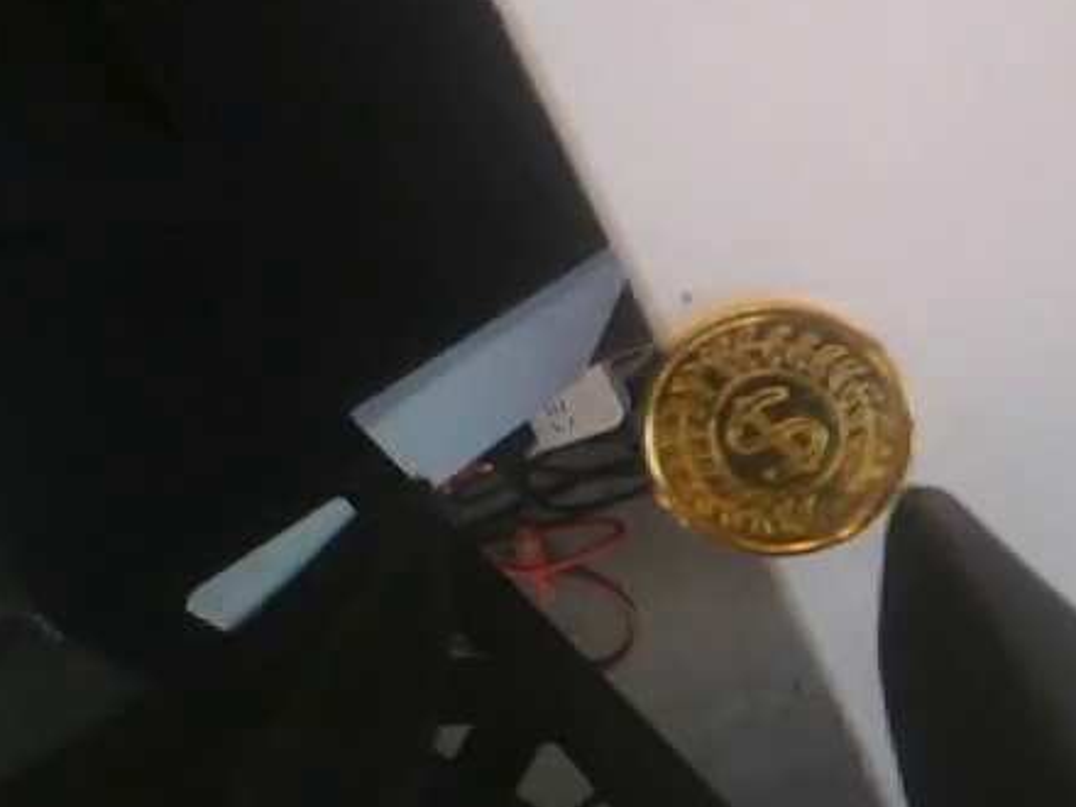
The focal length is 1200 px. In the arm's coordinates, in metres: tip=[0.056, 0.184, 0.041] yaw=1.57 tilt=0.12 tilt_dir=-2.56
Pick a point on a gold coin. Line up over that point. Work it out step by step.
Gold coin: at (776, 429)
Going straight down, the gripper lands at: (675, 491)
Gap right in the picture ≈ 0.013 m
Gap up in the picture ≈ 0.009 m
Picture right, in the arm's axes = (cos(yaw), sin(yaw)) = (cos(1.57), sin(1.57)) = (0.001, 1.000)
Picture up, in the arm's axes = (-sin(yaw), cos(yaw)) = (-1.000, 0.001)
Move = gap right × picture right + gap up × picture up = 0.013 × (0.001, 1.000) + 0.009 × (-1.000, 0.001) = (-0.009, 0.013) m
Target = tip + move = (0.056, 0.184) + (-0.009, 0.013) = (0.047, 0.197) m
Length of the move = √((-0.009)² + 0.013²) = 0.016 m
Lined up before moving (within 0.02 m)? 0.016 < 0.02, so yes
